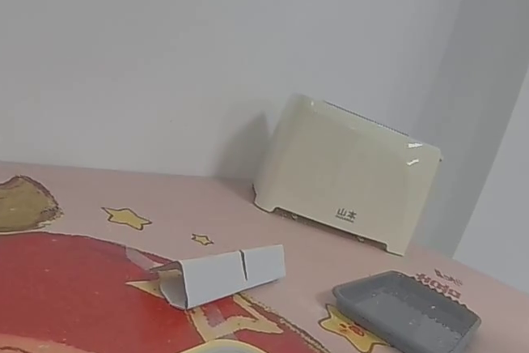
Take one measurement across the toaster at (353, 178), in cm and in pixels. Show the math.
True size: about 23.8 cm
Edges: (268, 146), (425, 205)
Size in pixels = sqrt((425 - 268)^2 + (205 - 146)^2) = 168 px
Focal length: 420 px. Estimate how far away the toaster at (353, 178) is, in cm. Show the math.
Distance from the camera = focal length * true size / size in pixels = 420 * 23.8 / 168 = 59.5 cm
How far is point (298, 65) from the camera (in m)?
0.713
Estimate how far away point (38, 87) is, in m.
0.354
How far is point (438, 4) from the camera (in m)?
1.223
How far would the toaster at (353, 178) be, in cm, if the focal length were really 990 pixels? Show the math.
Distance from the camera = focal length * true size / size in pixels = 990 * 23.8 / 168 = 140.2 cm
